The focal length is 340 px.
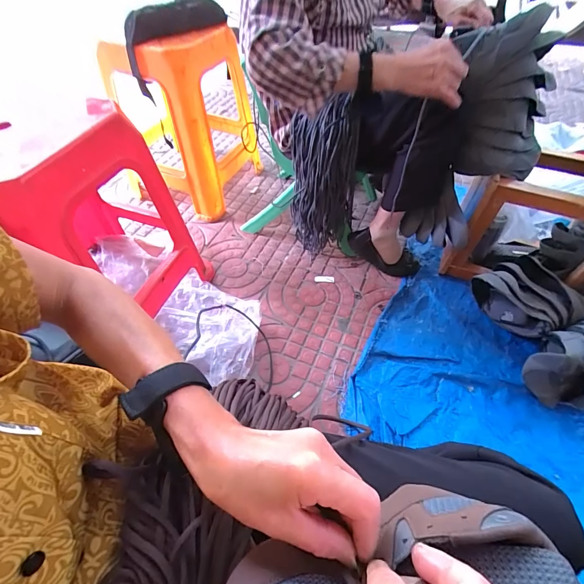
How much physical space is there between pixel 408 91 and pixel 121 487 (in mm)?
704

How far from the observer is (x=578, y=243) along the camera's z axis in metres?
0.815

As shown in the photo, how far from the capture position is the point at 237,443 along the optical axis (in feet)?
0.705

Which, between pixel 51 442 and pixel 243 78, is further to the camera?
pixel 243 78

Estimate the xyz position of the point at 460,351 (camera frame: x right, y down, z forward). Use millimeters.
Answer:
(412, 145, 826)

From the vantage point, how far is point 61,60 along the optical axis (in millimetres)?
858

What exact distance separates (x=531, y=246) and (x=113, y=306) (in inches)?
40.19

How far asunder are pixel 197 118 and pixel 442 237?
2.280 feet

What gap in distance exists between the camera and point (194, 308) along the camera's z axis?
875 mm

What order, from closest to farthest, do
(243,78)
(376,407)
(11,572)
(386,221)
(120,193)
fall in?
1. (11,572)
2. (376,407)
3. (386,221)
4. (243,78)
5. (120,193)

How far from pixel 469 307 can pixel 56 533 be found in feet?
3.074

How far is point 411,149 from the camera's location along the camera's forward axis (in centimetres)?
70.0

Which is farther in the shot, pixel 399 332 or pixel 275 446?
pixel 399 332

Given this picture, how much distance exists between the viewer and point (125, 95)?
1077mm

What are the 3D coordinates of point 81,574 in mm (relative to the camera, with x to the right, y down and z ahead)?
(-145, 194, 233)

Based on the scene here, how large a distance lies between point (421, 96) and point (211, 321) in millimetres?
655

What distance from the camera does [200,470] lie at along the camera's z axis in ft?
0.687

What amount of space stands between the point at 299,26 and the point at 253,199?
0.698 meters

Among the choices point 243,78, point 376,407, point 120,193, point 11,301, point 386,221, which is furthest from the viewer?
point 120,193

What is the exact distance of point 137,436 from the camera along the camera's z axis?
30.9cm

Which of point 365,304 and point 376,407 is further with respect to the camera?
point 365,304

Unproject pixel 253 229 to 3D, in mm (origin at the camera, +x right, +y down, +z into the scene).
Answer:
(-119, -196, 1058)

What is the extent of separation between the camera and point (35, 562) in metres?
0.198
